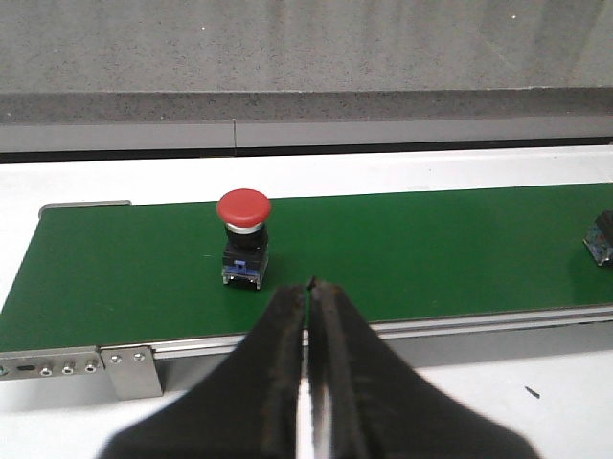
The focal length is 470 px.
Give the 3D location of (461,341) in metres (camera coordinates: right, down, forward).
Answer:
(0.138, 0.120, 0.423)

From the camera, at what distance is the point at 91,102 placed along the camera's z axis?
536 millimetres

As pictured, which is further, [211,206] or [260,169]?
[260,169]

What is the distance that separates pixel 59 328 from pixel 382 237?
10.34 inches

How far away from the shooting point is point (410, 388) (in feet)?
0.234

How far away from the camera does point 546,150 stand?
0.665 m

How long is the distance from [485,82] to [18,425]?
59.8 centimetres

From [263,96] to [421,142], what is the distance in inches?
9.16

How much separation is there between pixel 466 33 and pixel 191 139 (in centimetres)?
44.6

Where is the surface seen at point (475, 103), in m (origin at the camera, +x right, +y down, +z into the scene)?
(0.215, -0.134, 0.602)

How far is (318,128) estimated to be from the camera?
0.608 metres

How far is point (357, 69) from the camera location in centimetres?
60.9

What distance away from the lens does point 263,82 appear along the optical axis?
56.8cm

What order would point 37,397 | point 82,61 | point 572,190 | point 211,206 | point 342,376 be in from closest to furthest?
point 342,376, point 37,397, point 211,206, point 572,190, point 82,61

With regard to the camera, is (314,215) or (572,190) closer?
(314,215)

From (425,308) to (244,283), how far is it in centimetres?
14.1

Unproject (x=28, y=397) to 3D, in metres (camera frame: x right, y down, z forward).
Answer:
(-0.215, 0.146, 0.364)

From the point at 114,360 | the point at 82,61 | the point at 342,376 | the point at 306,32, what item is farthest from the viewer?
the point at 306,32

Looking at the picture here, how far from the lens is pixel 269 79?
0.575 m

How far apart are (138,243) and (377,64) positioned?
39.4cm

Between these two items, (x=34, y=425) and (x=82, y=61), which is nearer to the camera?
(x=34, y=425)

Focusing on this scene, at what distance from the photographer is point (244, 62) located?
1.979 ft

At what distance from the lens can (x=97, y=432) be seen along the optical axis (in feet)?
1.141
